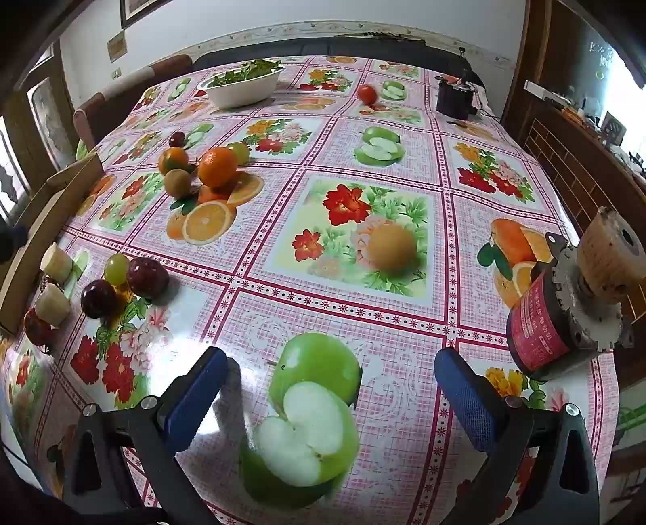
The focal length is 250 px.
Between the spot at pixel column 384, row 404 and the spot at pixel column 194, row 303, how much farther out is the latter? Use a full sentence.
The difference in camera distance, the spot at pixel column 194, row 303 minus the spot at pixel column 384, row 404, is 3.0 centimetres.
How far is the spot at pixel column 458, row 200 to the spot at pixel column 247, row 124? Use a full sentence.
The segment joining the spot at pixel column 458, row 200 and the spot at pixel column 247, row 124 has a length of 26.9 centimetres.
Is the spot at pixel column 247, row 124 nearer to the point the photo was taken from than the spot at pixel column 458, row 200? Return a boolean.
false
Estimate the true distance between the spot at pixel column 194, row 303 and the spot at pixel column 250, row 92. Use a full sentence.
A string stretched from the spot at pixel column 194, row 303 to the spot at pixel column 250, row 92 would measure 34.0 centimetres.
